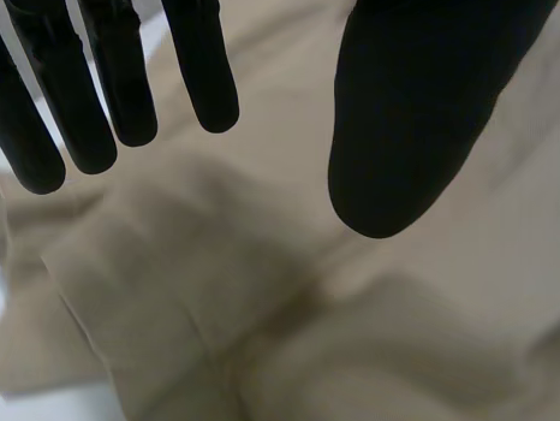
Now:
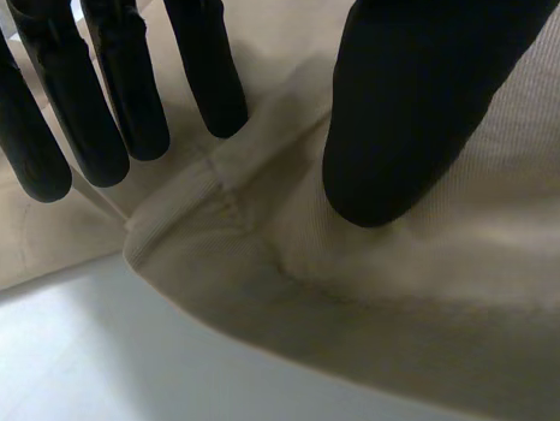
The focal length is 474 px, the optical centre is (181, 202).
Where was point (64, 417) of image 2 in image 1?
out of view
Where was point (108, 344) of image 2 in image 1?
out of view
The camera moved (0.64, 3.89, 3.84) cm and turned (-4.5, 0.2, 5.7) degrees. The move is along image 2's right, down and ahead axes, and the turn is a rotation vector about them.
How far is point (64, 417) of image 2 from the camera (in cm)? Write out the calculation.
Match in image 1: out of view, so can't triangulate
Depth by eye: about 13.9 cm
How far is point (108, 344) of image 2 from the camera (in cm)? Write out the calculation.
Match in image 1: out of view, so can't triangulate
Depth by eye: about 15.1 cm
